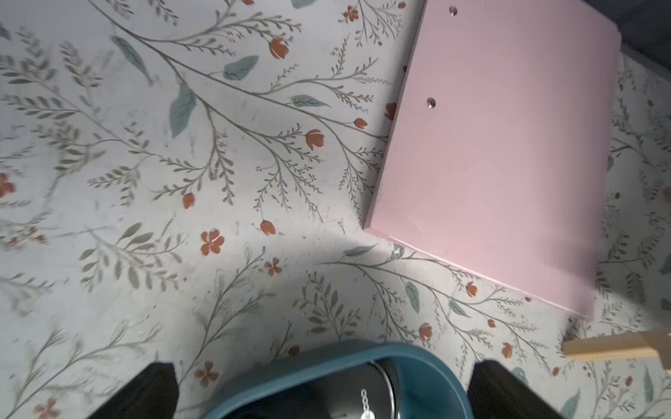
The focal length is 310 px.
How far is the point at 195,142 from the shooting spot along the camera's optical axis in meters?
0.22

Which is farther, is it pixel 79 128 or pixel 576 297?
pixel 576 297

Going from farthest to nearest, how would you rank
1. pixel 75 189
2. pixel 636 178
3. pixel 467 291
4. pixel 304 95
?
pixel 636 178 > pixel 467 291 > pixel 304 95 > pixel 75 189

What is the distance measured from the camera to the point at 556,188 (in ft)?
0.99

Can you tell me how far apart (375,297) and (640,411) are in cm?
27.5

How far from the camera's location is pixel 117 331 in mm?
189

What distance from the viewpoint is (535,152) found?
295 millimetres

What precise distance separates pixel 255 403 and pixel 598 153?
0.38 m

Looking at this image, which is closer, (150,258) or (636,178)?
(150,258)

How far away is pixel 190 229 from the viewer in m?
0.21

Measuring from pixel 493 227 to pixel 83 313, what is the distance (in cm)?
30.2

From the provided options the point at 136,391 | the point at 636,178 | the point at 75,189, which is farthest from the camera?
the point at 636,178

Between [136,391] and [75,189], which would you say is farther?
[75,189]

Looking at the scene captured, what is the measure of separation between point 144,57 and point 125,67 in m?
0.01

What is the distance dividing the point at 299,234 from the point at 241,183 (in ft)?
0.18

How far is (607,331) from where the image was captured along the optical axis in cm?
30.6

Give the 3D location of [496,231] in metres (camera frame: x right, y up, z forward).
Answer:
(0.134, -0.017, 0.271)

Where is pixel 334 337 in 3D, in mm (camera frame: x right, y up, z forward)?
(-2, -86, 230)

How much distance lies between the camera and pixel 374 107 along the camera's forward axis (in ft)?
0.86

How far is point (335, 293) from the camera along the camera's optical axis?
23.4 cm

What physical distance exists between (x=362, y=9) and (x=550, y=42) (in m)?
0.20

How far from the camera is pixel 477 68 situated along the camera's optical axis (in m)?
0.28

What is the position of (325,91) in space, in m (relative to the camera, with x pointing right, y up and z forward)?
(-0.009, 0.090, 0.252)
